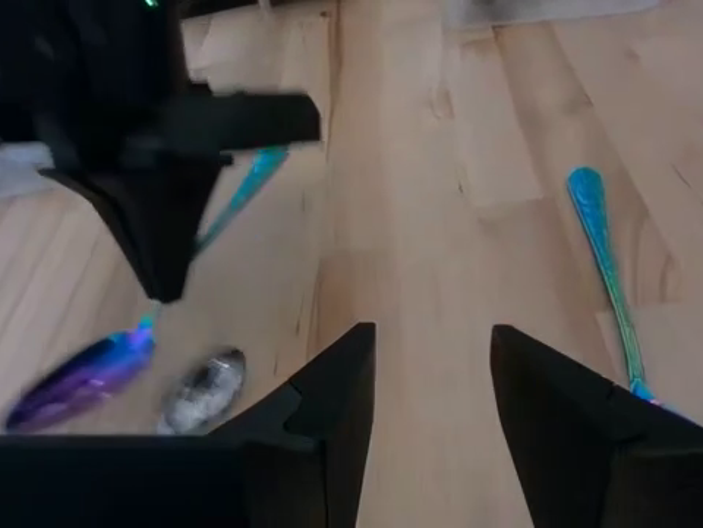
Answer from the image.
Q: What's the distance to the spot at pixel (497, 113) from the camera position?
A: 323 mm
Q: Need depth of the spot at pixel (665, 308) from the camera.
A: 210 mm
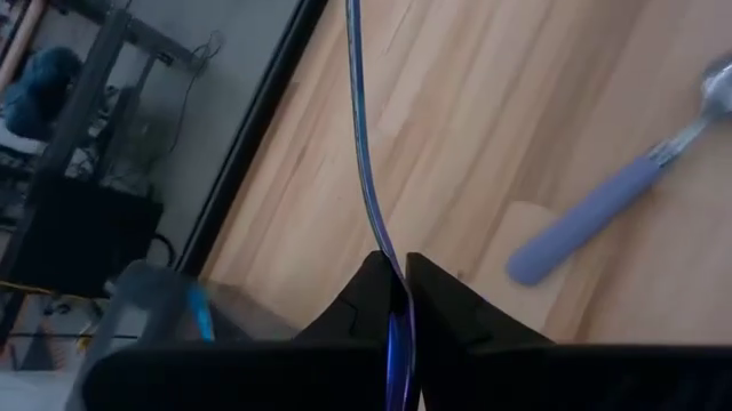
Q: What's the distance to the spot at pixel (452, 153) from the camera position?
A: 244 mm
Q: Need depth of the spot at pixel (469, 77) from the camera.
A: 253 mm
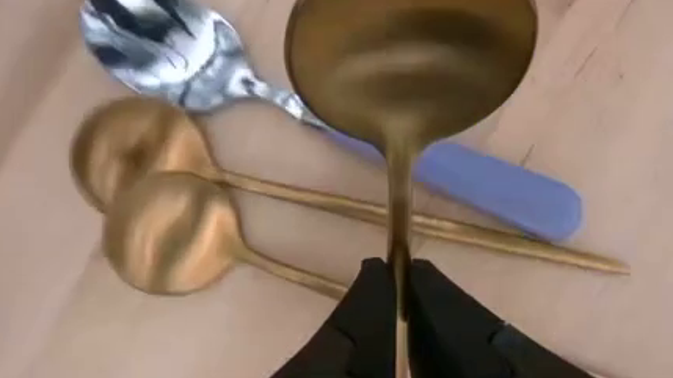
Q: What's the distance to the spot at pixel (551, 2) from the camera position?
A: 164 mm
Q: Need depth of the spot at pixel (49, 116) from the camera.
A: 174 mm
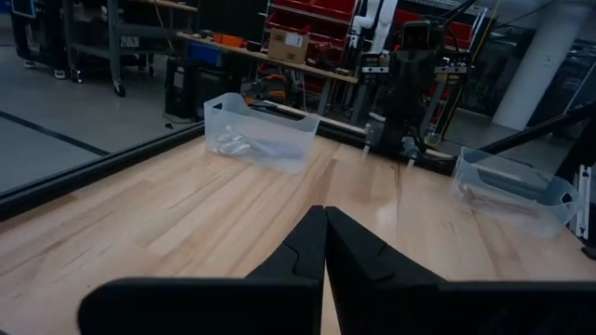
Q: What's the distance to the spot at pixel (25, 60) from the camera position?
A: 3583 mm
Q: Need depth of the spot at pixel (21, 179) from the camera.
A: 1682 mm
